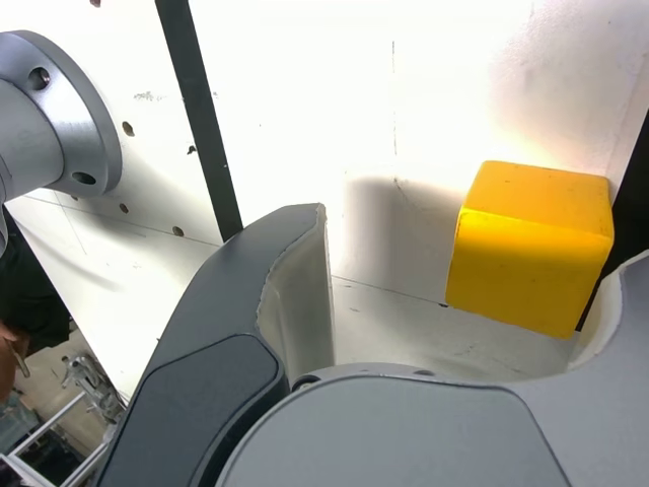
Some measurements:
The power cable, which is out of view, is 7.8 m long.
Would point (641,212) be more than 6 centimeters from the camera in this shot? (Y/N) Y
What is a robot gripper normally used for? It is used for grasping and moving objects.
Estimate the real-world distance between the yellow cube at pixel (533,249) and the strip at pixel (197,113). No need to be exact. 17 centimeters
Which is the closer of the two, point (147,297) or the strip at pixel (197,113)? the strip at pixel (197,113)
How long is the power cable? The power cable is 7.8 m long.
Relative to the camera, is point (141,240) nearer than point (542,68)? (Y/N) N
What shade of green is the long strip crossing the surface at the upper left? It's black, not green.
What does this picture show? A grey gripper is held over a white surface with a single block resting on it, and a round metal flange stands off to the left.
